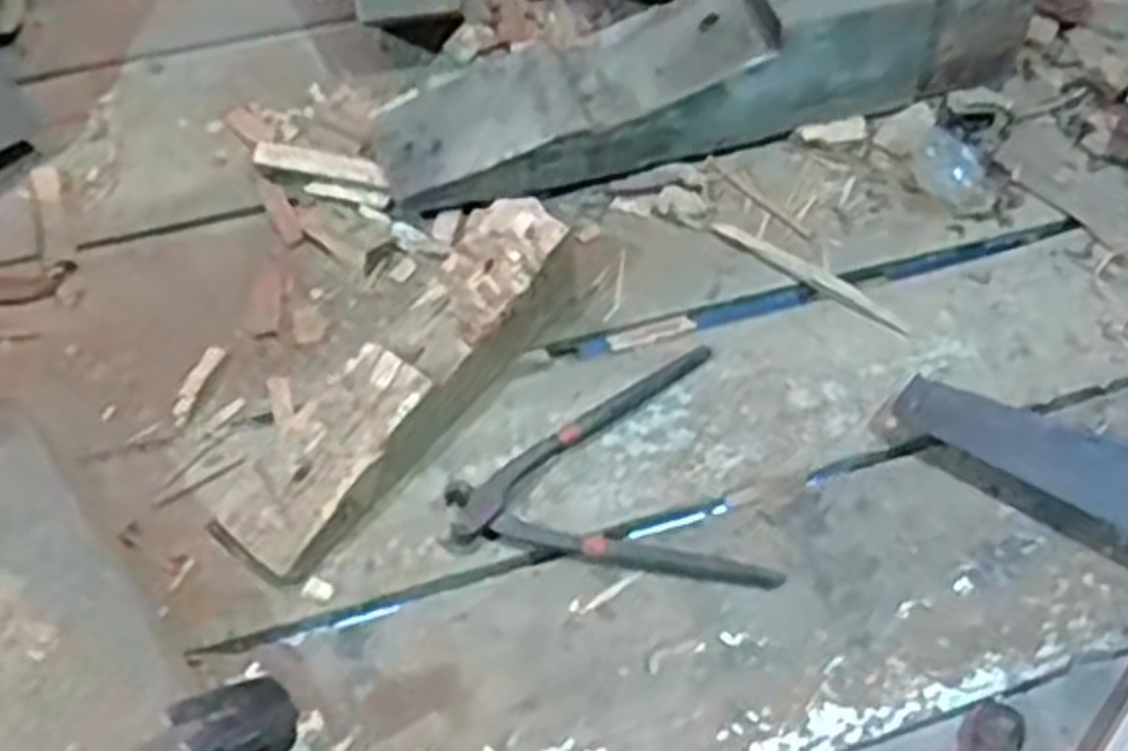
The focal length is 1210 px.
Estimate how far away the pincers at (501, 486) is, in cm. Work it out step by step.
Opposite edges: (446, 488), (783, 579)
Physical size ≈ 22.8 cm
Size in the image = √((783 − 446)² + (579 − 488)²) = 349 px
Distance from the camera = focal length × physical size ÷ size in the image = 1210 × 22.8 ÷ 349 = 79.0 cm
